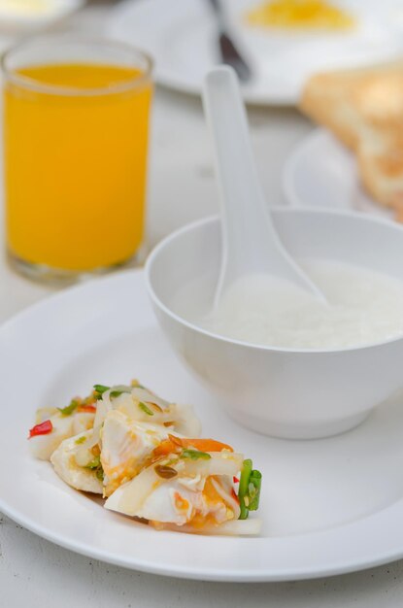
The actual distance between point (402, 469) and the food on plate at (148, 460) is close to 104 mm.
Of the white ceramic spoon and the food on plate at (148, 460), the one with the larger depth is the white ceramic spoon.
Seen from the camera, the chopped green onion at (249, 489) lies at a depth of 540 mm.
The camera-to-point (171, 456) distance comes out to 535 mm.
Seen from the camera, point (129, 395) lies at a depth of 563 mm.
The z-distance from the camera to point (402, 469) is 581 mm.
